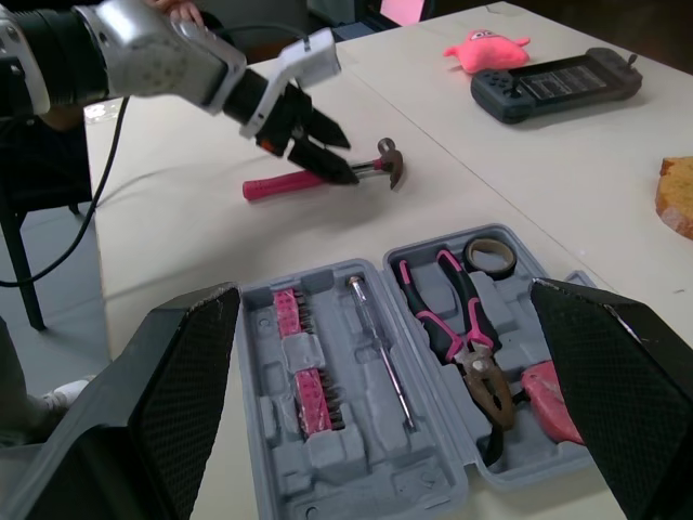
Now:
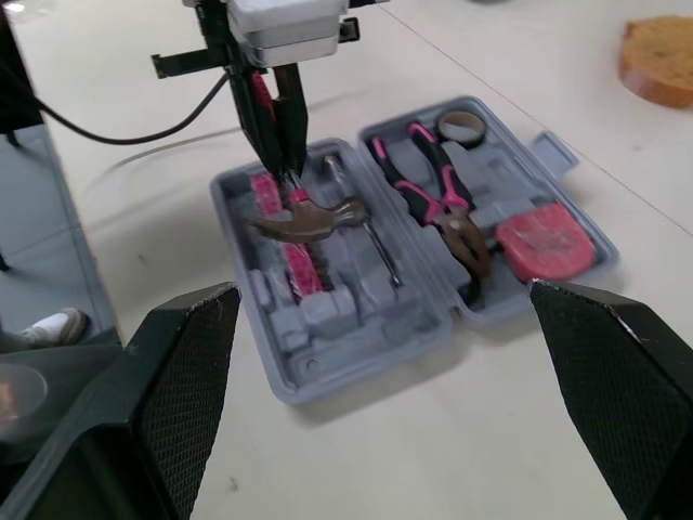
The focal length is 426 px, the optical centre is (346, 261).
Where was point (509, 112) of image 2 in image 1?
[540, 241]
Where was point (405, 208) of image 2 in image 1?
[426, 341]
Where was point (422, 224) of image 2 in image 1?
[443, 362]
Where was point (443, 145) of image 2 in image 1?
[470, 275]
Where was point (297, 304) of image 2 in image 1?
[303, 441]
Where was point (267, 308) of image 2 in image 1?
[272, 441]
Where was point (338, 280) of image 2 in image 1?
[349, 417]
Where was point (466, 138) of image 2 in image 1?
[494, 268]
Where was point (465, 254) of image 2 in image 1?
[486, 400]
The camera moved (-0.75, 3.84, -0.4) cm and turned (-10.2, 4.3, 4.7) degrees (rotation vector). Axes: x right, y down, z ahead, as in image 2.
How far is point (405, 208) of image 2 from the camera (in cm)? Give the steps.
Match in image 1: (426, 341)
Lens distortion: small
Corrected for the turn = (426, 341) rotated by (10.2, -4.3, -4.7) degrees = (395, 259)
Disparity in y = 259 − 208 = 51 px
Pixels from centre = 259 − 261 = -2 px
Depth = (focal length × move down − pixels from centre × move ahead) ÷ disparity = (426 × 3.84 − (-2) × (-0.4)) ÷ 51 = (1635.84 − 0.8) ÷ 51 = 1635.04 ÷ 51 = 32.1 cm
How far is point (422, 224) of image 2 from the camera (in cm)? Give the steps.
Match in image 1: (443, 362)
Lens distortion: small
Corrected for the turn = (443, 362) rotated by (10.2, -4.3, -4.7) degrees = (413, 277)
Disparity in y = 277 − 224 = 53 px
Pixels from centre = 277 − 261 = 16 px
Depth = (focal length × move down − pixels from centre × move ahead) ÷ disparity = (426 × 3.84 − 16 × (-0.4)) ÷ 53 = (1635.84 − (-6.4)) ÷ 53 = 1642.24 ÷ 53 = 31.0 cm
